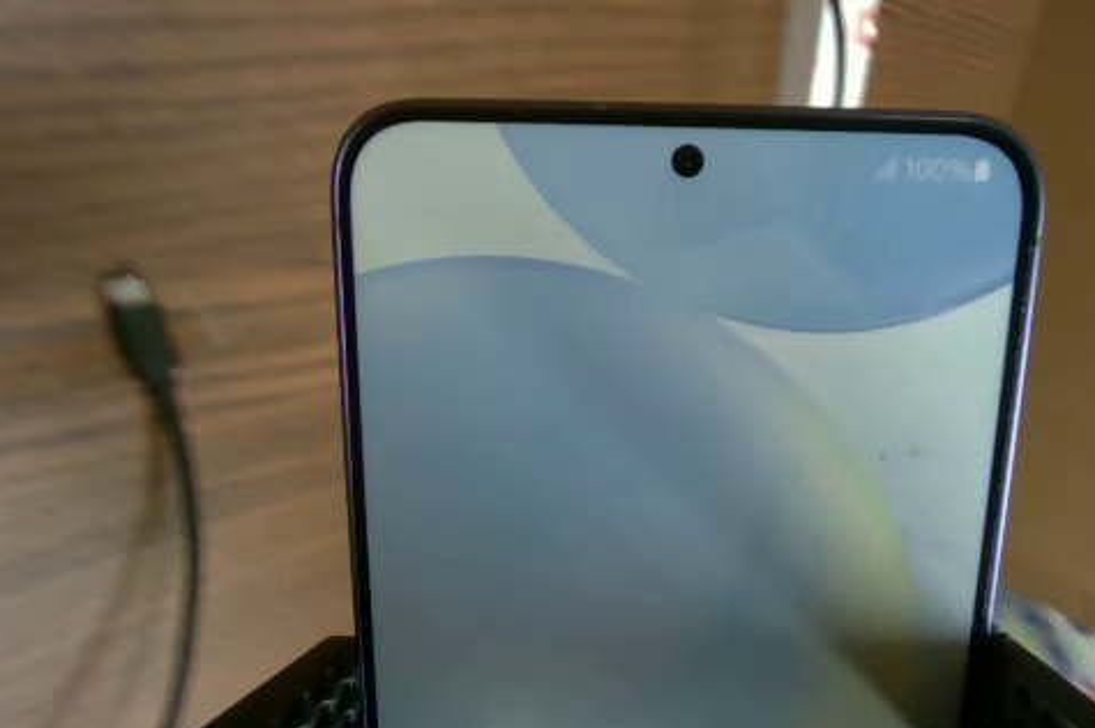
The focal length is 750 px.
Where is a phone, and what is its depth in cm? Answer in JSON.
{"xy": [685, 302], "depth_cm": 7.9}
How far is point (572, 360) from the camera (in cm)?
8.1
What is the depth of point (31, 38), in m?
0.169
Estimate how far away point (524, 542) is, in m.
0.084
